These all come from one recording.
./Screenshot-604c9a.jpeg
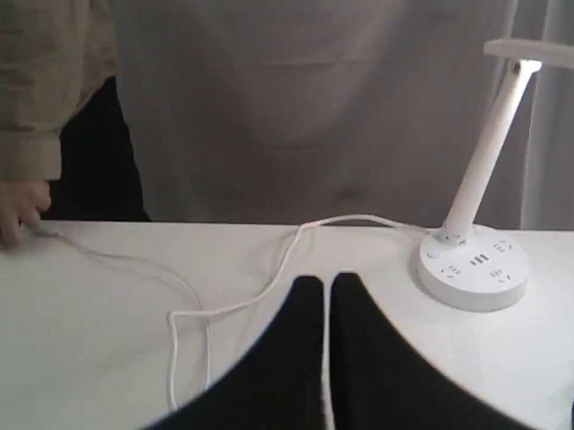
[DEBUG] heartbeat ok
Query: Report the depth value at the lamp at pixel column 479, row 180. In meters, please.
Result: approximately 0.7 m
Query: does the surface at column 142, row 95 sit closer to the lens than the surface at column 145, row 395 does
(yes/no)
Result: no
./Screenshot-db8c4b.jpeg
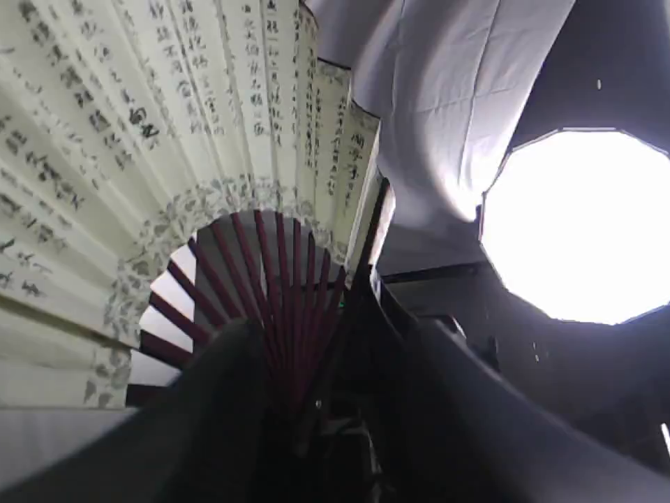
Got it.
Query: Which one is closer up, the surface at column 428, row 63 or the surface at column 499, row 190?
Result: the surface at column 428, row 63
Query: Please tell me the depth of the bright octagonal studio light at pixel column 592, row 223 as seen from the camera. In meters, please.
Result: approximately 2.7 m
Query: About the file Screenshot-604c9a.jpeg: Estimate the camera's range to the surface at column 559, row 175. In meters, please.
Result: approximately 1.4 m
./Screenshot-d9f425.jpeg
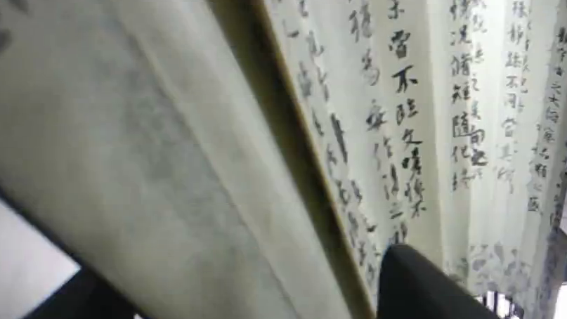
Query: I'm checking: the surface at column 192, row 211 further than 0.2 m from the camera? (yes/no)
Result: no
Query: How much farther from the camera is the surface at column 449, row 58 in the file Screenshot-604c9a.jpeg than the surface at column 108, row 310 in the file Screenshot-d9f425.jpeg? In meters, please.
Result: 1.3 m
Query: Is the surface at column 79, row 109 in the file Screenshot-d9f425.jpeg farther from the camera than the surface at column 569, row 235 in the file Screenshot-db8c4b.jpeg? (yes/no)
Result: no
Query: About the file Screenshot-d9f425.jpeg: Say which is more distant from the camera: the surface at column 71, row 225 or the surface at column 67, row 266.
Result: the surface at column 67, row 266
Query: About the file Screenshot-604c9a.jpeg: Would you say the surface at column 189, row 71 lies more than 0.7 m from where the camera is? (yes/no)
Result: yes
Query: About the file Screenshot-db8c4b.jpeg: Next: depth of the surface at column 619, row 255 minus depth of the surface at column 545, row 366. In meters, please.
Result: approximately -1.9 m
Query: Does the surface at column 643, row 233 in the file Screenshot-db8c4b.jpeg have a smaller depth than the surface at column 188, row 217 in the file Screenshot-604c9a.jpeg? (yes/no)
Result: no
